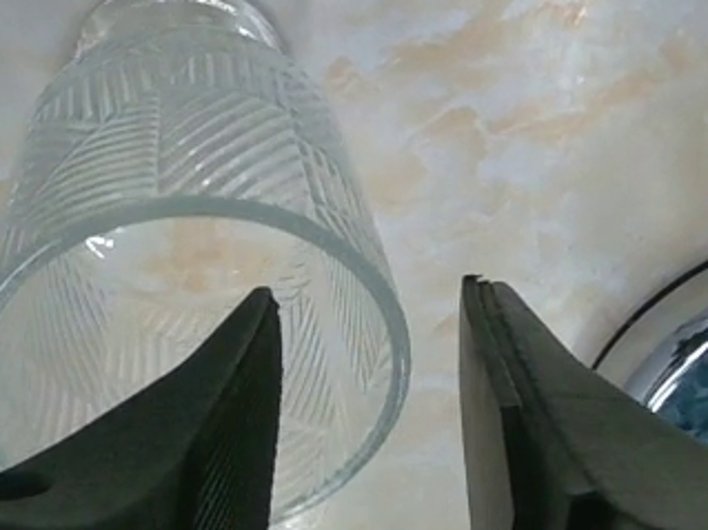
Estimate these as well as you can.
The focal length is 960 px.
**Which is the more distant of the spot at pixel (169, 437) and the spot at pixel (336, 25)?**
the spot at pixel (336, 25)

**Depth estimate for the spot at pixel (531, 41), please. In millimetres, please.**
approximately 249 mm

**Judging from the image, how far is the spot at pixel (336, 222) from the spot at pixel (531, 41) in millimetres?**
approximately 133 mm

**What's the camera depth reading for the spot at pixel (154, 136) in millimetres?**
approximately 136 mm

